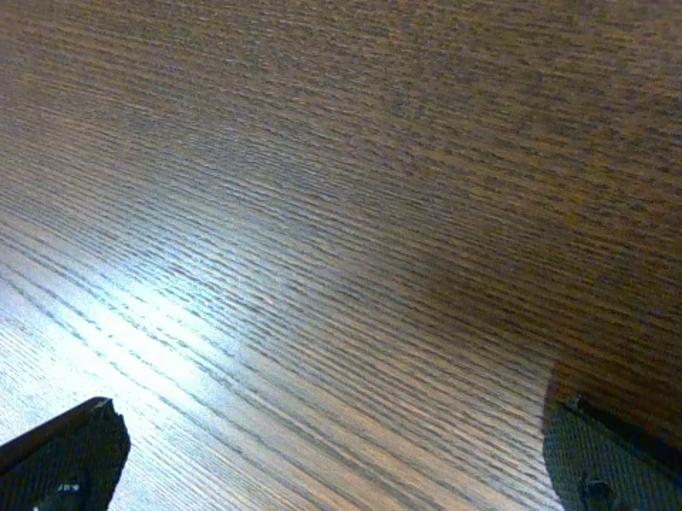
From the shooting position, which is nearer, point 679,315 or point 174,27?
point 679,315

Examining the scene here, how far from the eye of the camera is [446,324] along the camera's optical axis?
10.3 cm

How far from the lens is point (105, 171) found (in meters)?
0.146

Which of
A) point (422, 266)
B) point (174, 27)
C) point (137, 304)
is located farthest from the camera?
point (137, 304)

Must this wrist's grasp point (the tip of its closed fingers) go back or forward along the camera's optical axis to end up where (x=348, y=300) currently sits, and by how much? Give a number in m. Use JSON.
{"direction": "forward", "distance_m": 0.018}

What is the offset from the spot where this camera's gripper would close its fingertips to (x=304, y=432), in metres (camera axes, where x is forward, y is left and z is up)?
(0.031, 0.008, -0.014)

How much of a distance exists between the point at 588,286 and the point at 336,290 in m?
0.055

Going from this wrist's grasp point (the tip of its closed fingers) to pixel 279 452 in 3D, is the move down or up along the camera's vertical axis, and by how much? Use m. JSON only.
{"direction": "down", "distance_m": 0.022}

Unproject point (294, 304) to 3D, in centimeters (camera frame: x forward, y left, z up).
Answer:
(12.0, 1.2, -1.3)

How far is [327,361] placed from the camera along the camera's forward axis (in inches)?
4.67

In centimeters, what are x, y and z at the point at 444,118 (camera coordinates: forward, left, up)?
(9.6, -2.1, 2.8)

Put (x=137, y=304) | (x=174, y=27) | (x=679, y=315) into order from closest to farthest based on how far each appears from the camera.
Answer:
(x=679, y=315) < (x=174, y=27) < (x=137, y=304)

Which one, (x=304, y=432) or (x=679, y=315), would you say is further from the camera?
(x=304, y=432)

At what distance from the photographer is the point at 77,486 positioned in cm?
8.1

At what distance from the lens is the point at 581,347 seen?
0.091 m

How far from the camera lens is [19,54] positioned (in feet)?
0.518

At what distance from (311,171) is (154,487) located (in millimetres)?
128

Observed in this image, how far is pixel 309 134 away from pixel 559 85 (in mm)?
55

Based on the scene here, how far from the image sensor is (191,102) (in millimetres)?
126

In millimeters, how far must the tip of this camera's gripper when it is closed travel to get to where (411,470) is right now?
31

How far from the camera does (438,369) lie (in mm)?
105

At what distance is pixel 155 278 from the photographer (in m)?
0.143

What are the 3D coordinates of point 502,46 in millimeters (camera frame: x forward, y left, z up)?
(89, -31, 40)

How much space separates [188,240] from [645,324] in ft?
0.373

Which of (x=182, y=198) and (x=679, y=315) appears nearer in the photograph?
(x=679, y=315)

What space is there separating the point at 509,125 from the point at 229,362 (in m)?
0.097
